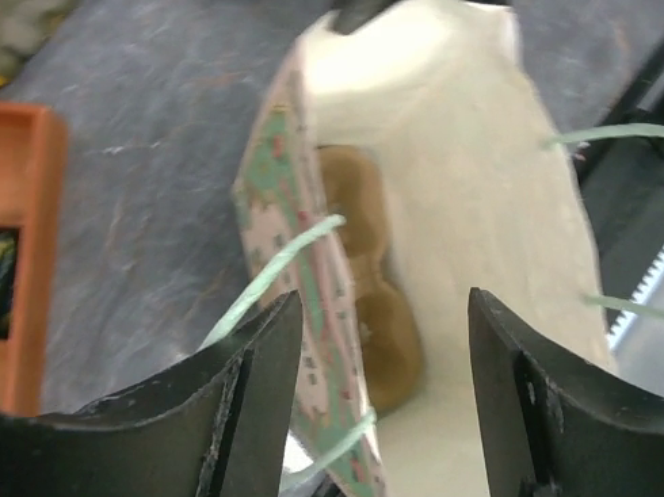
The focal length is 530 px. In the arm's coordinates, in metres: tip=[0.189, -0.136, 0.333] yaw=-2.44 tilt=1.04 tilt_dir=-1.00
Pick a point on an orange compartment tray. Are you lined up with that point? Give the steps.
Orange compartment tray: at (7, 148)
Going straight down, the gripper lands at: (356, 304)
Gap right in the picture: about -0.243 m
Gap up in the picture: about 0.128 m
Picture right, in the arm's axes = (cos(yaw), sin(yaw)) = (cos(-2.44), sin(-2.44)) = (-0.764, -0.645)
Picture up, in the arm's axes = (-sin(yaw), cos(yaw)) = (0.645, -0.764)
Move = gap right * picture right + gap up * picture up = -0.243 * (-0.764, -0.645) + 0.128 * (0.645, -0.764) = (0.268, 0.059) m
Goal = tip + move = (0.189, -0.136) + (0.268, 0.059) = (0.457, -0.077) m
Length of the move = sqrt(0.268^2 + 0.059^2) = 0.274 m
Lined up (within 0.02 m)? 0.274 >= 0.02, so no
